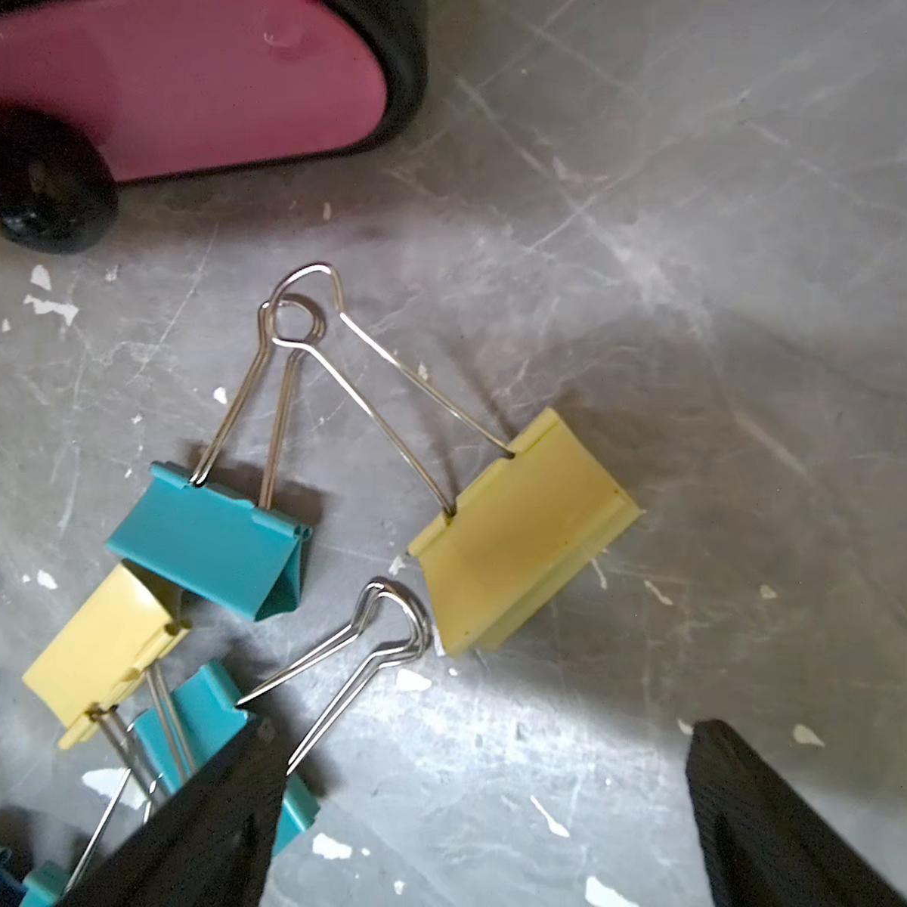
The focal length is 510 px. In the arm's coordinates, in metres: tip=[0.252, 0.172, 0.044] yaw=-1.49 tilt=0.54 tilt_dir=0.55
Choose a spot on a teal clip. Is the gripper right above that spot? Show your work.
Teal clip: pixel (212, 540)
Where the gripper would land: (517, 664)
Offset right in the image ≈ -0.082 m
Offset up in the image ≈ 0.028 m
Image right, in the arm's axes = (cos(yaw), sin(yaw)) = (cos(-1.49), sin(-1.49)) = (0.081, -0.997)
Image up, in the arm's axes = (-sin(yaw), cos(yaw)) = (0.997, 0.081)
Move = offset right * image right + offset up * image up = -0.082 * (0.081, -0.997) + 0.028 * (0.997, 0.081) = (0.021, 0.084) m
New position = tip + move = (0.252, 0.172) + (0.021, 0.084) = (0.273, 0.256) m
Distance to move = sqrt(0.021^2 + 0.084^2) = 0.087 m
Lined up (within 0.02 m)? 0.087 >= 0.02, so no
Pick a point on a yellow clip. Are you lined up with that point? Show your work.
Yellow clip: pixel (122, 631)
Where the gripper would land: (517, 664)
Offset right in the image ≈ -0.110 m
Offset up in the image ≈ 0.003 m
Image right, in the arm's axes = (cos(yaw), sin(yaw)) = (cos(-1.49), sin(-1.49)) = (0.081, -0.997)
Image up, in the arm's axes = (-sin(yaw), cos(yaw)) = (0.997, 0.081)
Move = offset right * image right + offset up * image up = -0.110 * (0.081, -0.997) + 0.003 * (0.997, 0.081) = (-0.006, 0.110) m
New position = tip + move = (0.252, 0.172) + (-0.006, 0.110) = (0.246, 0.282) m
Distance to move = sqrt((-0.006)^2 + 0.110^2) = 0.110 m
Lined up (within 0.02 m)? 0.110 >= 0.02, so no
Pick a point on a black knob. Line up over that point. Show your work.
Black knob: pixel (35, 177)
Where the gripper would land: (517, 664)
Offset right in the image ≈ -0.106 m
Offset up in the image ≈ 0.109 m
Image right, in the arm's axes = (cos(yaw), sin(yaw)) = (cos(-1.49), sin(-1.49)) = (0.081, -0.997)
Image up, in the arm's axes = (-sin(yaw), cos(yaw)) = (0.997, 0.081)
Move = offset right * image right + offset up * image up = -0.106 * (0.081, -0.997) + 0.109 * (0.997, 0.081) = (0.100, 0.115) m
New position = tip + move = (0.252, 0.172) + (0.100, 0.115) = (0.352, 0.287) m
Distance to move = sqrt(0.100^2 + 0.115^2) = 0.152 m
Lined up to begin with (within 0.02 m)? 0.152 >= 0.02, so no
